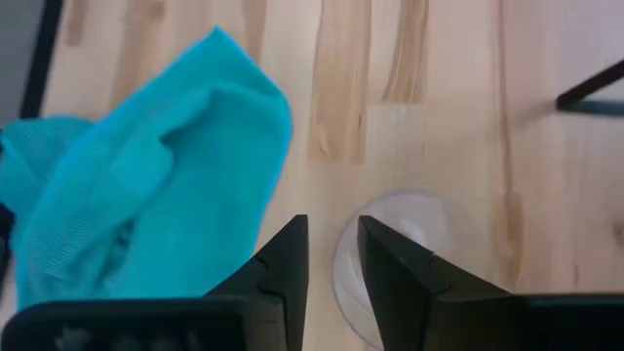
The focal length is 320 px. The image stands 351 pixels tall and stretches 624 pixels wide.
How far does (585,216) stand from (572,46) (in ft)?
0.413

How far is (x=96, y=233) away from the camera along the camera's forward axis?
0.218m

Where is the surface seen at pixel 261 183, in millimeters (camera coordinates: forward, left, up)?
(237, 37, -8)

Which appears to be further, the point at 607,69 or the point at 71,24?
the point at 71,24

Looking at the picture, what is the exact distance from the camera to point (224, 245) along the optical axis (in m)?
0.232

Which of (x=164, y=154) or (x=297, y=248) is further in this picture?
(x=164, y=154)

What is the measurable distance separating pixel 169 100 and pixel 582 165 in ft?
0.962

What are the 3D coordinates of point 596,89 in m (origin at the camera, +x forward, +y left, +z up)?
(0.193, -0.175, 0.052)

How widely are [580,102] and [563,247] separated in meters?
0.105

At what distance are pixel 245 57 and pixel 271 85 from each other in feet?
0.107

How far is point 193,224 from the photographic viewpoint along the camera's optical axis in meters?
0.233

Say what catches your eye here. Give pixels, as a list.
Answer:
- clear glass cup (411, 216)

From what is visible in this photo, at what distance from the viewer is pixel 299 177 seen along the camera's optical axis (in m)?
0.239

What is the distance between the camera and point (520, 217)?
21.9 centimetres

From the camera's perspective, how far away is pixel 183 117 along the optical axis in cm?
21.5

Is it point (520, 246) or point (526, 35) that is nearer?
point (520, 246)

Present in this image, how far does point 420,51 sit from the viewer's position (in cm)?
24.6

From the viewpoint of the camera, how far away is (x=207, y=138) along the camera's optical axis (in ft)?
0.787
